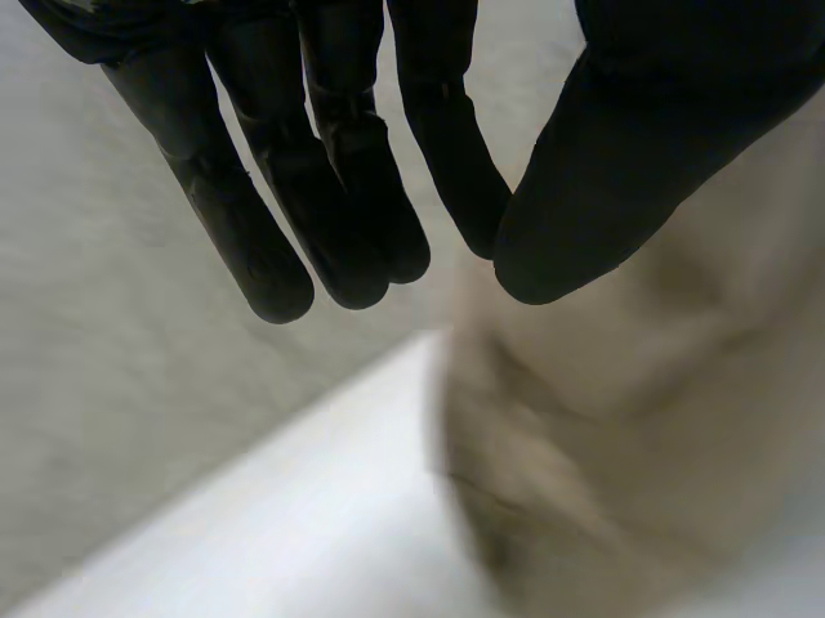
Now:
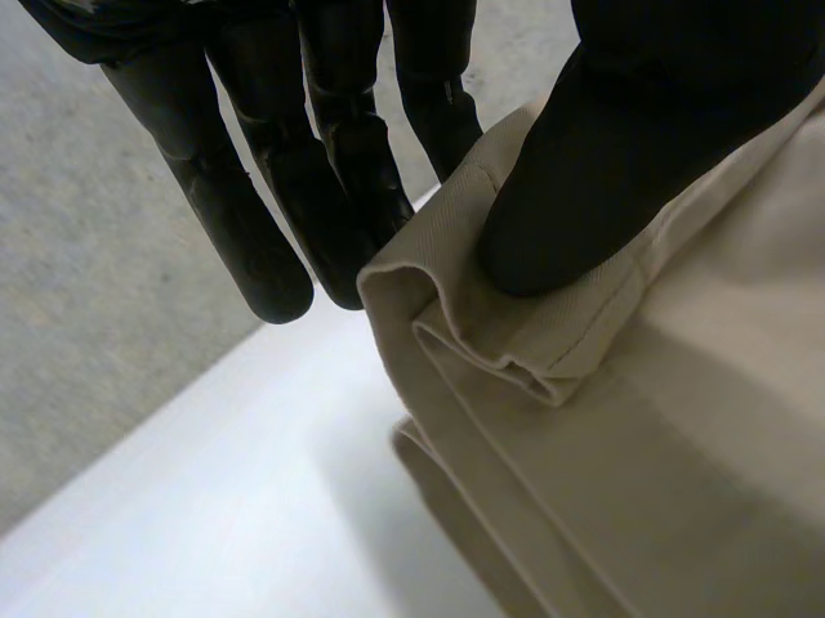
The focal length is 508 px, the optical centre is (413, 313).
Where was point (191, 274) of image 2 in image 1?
[91, 459]
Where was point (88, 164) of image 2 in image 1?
[7, 347]
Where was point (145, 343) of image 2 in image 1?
[20, 534]
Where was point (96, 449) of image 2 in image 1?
out of view
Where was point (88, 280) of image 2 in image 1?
out of view
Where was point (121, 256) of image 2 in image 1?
[19, 439]
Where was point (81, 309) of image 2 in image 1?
out of view
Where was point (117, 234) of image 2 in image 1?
[20, 417]
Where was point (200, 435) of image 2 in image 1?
out of view
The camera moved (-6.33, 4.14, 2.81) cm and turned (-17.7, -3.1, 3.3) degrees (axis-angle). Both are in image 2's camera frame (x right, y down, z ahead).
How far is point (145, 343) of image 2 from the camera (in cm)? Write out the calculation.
Same point in image 1: (20, 534)
Lens distortion: small
Corrected for the turn = (20, 534) rotated by (17.7, 3.1, -3.3) degrees = (99, 379)
Parallax in x = 99 − 145 = -46 px
Pixels from centre = 99 − 413 = -314 px
Depth = (focal length × move right − pixels from centre × move ahead) / parallax = (508 × (-6.33) − (-314) × 2.81) / (-46) = (-3215.64 − (-882.34)) / (-46) = -2333.3 / (-46) = 50.7 cm
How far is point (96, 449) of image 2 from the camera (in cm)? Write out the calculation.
Same point in image 1: out of view, so can't triangulate
Estimated depth ≈ 50.2 cm
